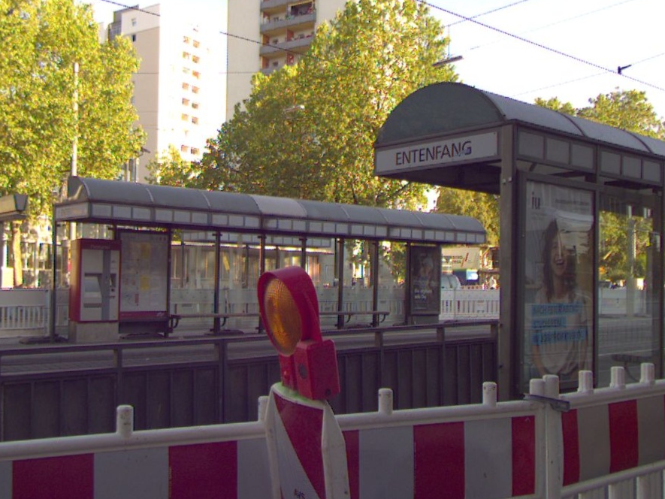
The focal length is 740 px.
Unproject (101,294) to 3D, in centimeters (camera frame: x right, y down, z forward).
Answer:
(-455, 85, 1409)

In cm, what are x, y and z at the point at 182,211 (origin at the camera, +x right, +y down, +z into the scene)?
(-294, -71, 1426)

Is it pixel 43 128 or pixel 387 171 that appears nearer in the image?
pixel 387 171

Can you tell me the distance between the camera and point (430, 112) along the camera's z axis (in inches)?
284

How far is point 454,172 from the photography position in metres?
8.79

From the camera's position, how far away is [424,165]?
26.8 feet

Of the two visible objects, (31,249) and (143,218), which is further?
(31,249)

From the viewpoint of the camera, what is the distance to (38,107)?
31461 millimetres

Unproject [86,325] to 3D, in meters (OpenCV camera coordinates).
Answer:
(-4.78, 1.41, 13.89)

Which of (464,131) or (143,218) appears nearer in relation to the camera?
(464,131)

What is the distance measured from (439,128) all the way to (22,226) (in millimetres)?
48608

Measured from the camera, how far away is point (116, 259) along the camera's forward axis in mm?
14611

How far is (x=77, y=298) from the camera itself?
1377 centimetres

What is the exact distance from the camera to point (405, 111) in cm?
746

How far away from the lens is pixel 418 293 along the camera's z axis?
70.7 feet

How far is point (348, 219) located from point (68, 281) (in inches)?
263

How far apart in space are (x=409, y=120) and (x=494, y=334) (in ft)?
7.16

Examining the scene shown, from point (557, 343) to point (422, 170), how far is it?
2.36 metres

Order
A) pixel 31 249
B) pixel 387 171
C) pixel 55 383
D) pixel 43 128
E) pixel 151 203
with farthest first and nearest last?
pixel 31 249 → pixel 43 128 → pixel 151 203 → pixel 55 383 → pixel 387 171

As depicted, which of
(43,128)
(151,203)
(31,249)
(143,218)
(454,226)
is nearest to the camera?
(151,203)

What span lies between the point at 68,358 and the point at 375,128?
690 cm

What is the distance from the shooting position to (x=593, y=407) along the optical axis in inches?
314

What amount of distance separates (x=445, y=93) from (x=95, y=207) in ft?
26.0
